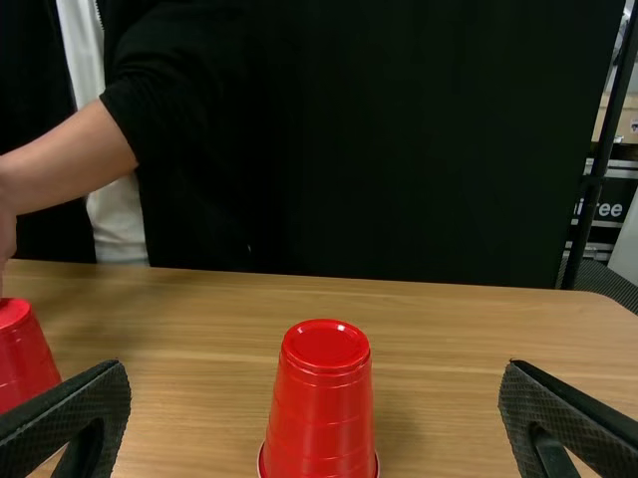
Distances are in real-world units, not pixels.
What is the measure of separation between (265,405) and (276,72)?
0.560m

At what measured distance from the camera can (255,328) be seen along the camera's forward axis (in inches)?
19.52

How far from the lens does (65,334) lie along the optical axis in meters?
0.464

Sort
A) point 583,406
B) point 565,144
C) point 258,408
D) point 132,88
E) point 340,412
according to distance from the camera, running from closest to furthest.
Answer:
point 583,406
point 340,412
point 258,408
point 132,88
point 565,144

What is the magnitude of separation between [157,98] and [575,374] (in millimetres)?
581

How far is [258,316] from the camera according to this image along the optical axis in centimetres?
52.4

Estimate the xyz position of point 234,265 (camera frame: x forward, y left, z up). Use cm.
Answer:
(70.6, 14.2, -4.5)

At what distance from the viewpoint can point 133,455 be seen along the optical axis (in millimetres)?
309

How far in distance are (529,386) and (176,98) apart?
1.613 feet

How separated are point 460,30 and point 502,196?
14.56 inches

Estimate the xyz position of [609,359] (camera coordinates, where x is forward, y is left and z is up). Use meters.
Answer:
(0.458, -0.355, -0.143)

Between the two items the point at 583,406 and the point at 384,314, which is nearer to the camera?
the point at 583,406

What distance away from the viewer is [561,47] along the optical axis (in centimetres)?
79.7

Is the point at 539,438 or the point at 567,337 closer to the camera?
the point at 539,438

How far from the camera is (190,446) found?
12.58 inches

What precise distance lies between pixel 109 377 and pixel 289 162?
2.208 feet

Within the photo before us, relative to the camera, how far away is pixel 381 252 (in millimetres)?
874

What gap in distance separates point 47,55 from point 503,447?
0.744m

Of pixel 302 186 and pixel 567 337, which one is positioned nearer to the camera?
pixel 567 337

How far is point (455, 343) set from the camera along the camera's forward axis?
1.579 feet

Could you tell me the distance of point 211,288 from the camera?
1.959 ft

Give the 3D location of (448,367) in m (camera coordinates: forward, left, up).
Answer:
(0.432, -0.152, -0.143)

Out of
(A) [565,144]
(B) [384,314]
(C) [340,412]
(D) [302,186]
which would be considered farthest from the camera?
(A) [565,144]
